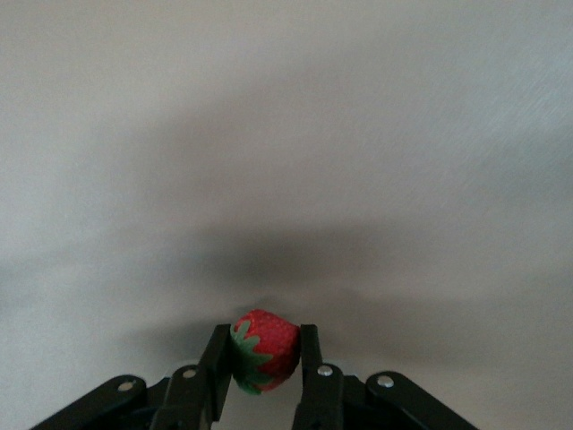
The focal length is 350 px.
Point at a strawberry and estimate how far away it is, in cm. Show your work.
Pixel: (265, 351)
Edge pixels: (265, 311), (265, 391)
Size in the image = 391 - 311 = 80 px
Actual size ~ 3.1 cm
Depth = focal length * actual size / size in the image = 350 * 3.1 / 80 = 13.6 cm
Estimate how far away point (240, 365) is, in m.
0.136
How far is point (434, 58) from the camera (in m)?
0.164
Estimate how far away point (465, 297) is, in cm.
16.9
